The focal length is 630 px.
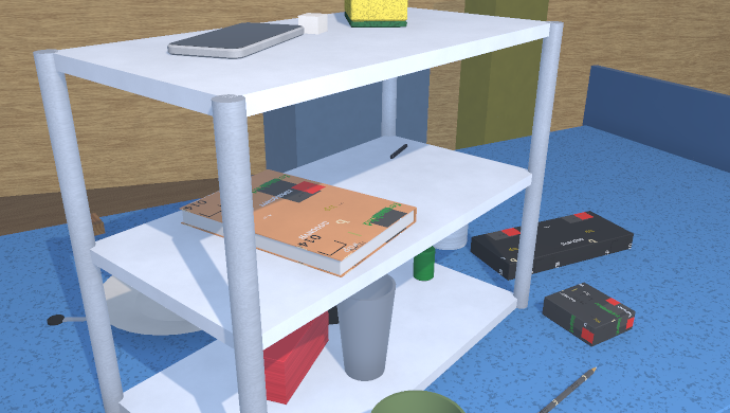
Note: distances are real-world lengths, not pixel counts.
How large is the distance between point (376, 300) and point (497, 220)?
521 mm

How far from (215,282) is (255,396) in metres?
0.11

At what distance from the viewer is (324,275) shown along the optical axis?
0.55m

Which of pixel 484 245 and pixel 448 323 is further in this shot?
pixel 484 245

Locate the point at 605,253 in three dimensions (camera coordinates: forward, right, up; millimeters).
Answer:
(995, 379, -74)

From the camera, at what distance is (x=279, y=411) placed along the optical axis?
0.65m

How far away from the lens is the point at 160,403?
66.3cm

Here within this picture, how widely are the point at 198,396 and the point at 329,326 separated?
18.4 centimetres

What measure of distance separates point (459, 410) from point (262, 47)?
357mm

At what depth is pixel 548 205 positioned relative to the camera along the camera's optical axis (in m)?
1.17

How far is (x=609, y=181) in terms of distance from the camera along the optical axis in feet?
4.22

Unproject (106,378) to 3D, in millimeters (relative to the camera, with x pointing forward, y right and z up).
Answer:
(648, -262, -174)

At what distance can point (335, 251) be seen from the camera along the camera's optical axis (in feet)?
1.82

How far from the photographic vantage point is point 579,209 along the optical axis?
1160 mm

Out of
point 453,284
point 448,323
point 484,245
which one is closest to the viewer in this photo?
point 448,323

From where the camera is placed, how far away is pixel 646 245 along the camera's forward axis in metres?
1.03

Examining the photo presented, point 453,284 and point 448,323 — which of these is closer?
point 448,323

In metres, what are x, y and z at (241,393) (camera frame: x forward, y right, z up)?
(0.470, -0.091, -0.138)

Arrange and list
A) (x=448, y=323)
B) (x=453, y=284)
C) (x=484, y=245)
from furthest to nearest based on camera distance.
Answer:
1. (x=484, y=245)
2. (x=453, y=284)
3. (x=448, y=323)

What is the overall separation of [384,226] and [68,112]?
11.59 inches

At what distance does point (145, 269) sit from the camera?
1.829 ft

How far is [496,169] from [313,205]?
0.872 ft
